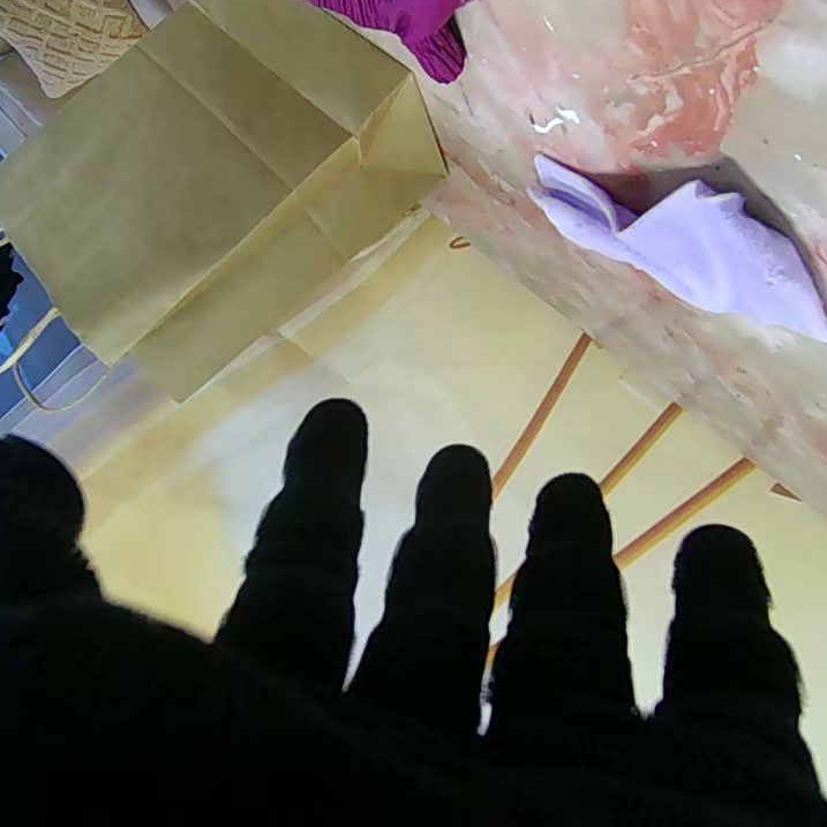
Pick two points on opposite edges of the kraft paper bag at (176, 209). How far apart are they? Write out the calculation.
True span ≈ 26.7 cm
Endpoints: (58, 307), (374, 47)
Span in pixels = √((374 - 58)² + (307 - 47)²) = 409 px
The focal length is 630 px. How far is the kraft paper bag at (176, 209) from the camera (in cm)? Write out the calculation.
Depth = focal length · true span / span in pixels = 630 · 26.7 / 409 = 41.1 cm
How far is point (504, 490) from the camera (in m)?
0.545
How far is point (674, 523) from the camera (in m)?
0.480
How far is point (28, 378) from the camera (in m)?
0.631
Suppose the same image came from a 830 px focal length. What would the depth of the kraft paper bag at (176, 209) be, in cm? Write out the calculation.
Depth = focal length · true span / span in pixels = 830 · 26.7 / 409 = 54.2 cm
